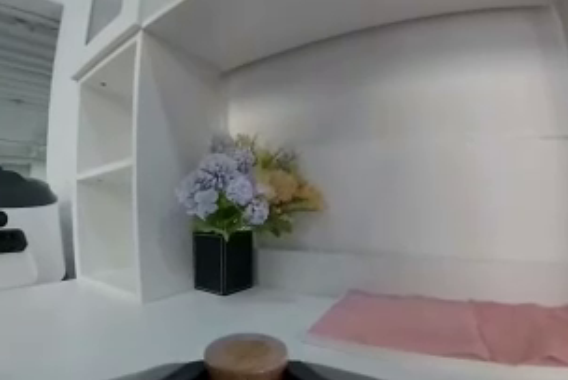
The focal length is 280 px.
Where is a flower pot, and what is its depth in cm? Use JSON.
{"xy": [225, 264], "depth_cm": 51.4}
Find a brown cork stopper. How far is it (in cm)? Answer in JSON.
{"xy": [245, 367], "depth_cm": 9.4}
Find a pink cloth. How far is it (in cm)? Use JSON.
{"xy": [456, 334], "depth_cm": 27.7}
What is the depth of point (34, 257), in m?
0.852
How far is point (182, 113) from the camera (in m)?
0.536
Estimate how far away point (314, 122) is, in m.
0.534
